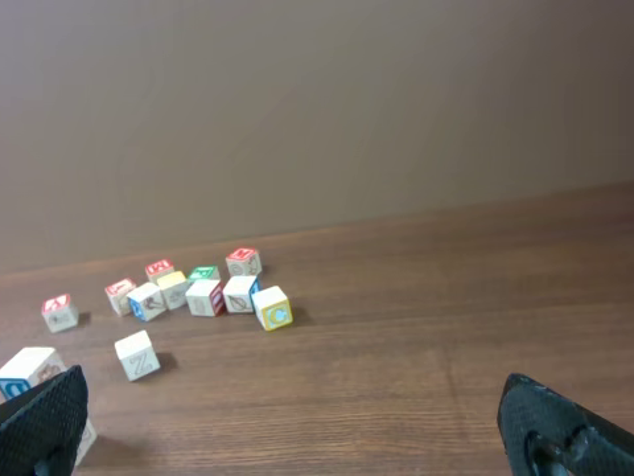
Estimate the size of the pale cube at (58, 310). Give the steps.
Real size ≈ 3.9 cm
Edge pixels: (54, 297), (65, 329)
Size in the image = √((65 − 54)² + (329 − 297)²) = 34 px
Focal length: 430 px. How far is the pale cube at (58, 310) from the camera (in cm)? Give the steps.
Distance = focal length × real size / size in the image = 430 × 3.9 / 34 = 49.3 cm
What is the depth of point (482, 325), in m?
0.383
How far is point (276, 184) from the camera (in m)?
0.616
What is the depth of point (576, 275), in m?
0.423
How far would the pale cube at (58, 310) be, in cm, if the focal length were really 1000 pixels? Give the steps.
Distance = focal length × real size / size in the image = 1000 × 3.9 / 34 = 114.7 cm
